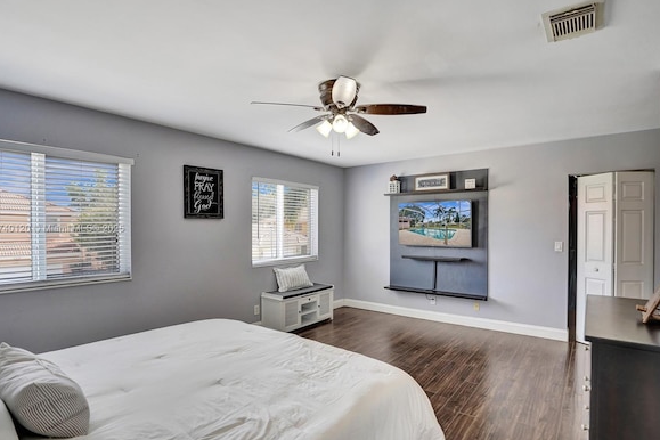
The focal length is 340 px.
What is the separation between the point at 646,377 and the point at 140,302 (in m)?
3.91

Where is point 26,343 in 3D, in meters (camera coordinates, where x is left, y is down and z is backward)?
(2.50, 1.02, -2.85)

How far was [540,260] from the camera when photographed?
4325mm

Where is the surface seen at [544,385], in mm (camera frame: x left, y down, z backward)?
(-1970, 1524, -2964)

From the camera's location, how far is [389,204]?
5750mm

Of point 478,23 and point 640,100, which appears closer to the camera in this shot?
point 478,23

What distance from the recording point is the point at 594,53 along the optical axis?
2.10m

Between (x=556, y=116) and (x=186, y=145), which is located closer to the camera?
(x=556, y=116)

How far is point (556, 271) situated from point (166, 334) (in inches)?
176

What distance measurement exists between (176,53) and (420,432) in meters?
2.68

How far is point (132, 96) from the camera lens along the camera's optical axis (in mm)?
2941

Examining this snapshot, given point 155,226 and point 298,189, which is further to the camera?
point 298,189

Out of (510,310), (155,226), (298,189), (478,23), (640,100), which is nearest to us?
(478,23)

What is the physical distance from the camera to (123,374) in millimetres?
1854

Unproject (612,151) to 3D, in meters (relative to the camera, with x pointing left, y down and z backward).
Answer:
(-3.39, -0.82, -3.91)

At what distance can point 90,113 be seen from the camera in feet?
10.7

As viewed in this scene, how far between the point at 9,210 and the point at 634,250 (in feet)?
19.9

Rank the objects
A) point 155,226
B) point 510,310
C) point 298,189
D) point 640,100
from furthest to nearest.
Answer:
point 298,189, point 510,310, point 155,226, point 640,100

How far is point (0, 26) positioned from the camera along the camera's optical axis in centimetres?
197

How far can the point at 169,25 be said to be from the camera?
192cm

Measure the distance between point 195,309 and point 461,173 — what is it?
4.08m

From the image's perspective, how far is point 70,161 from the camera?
315 cm

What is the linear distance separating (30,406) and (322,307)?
396cm
